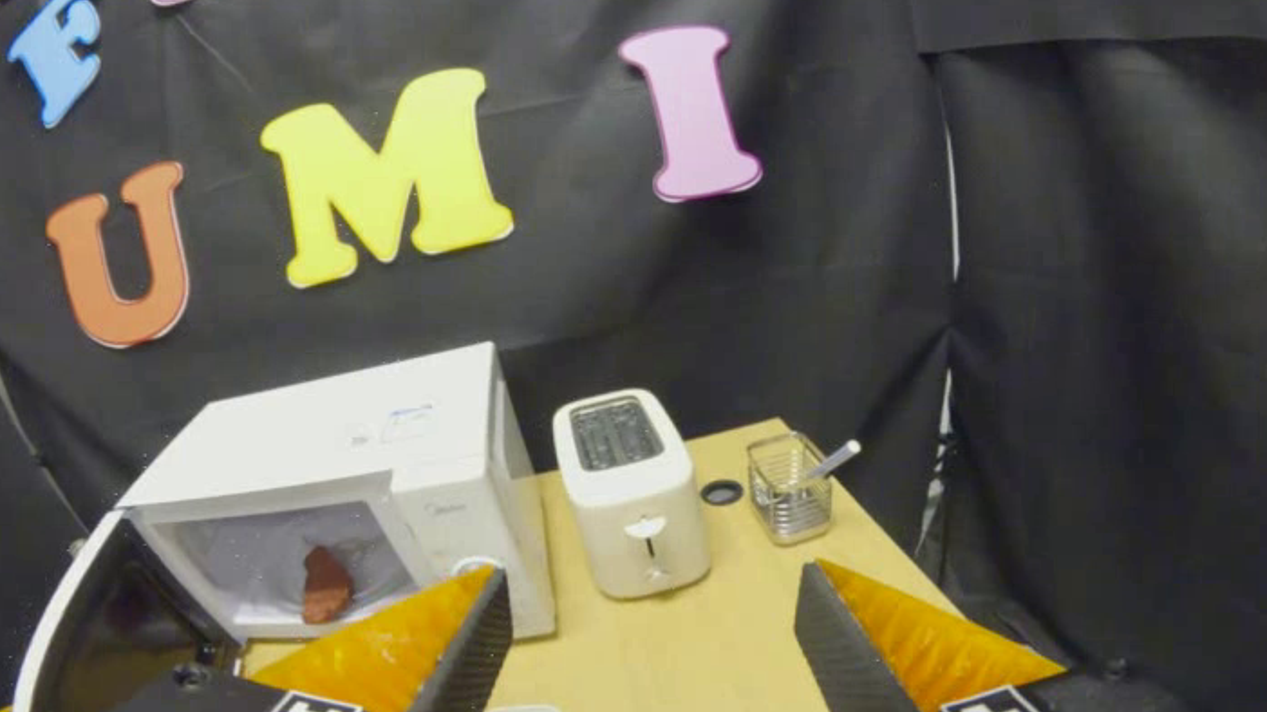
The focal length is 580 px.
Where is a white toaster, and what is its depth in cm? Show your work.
Location: (628, 470)
Endpoints: (574, 509), (692, 475)
Apparent size = sqrt((692 - 574)^2 + (509 - 475)^2) = 123 px
Real size: about 11.5 cm
Depth = focal length * real size / apparent size = 580 * 11.5 / 123 = 54.2 cm
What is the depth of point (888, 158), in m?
0.88
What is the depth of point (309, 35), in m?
0.65
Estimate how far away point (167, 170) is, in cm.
63.4
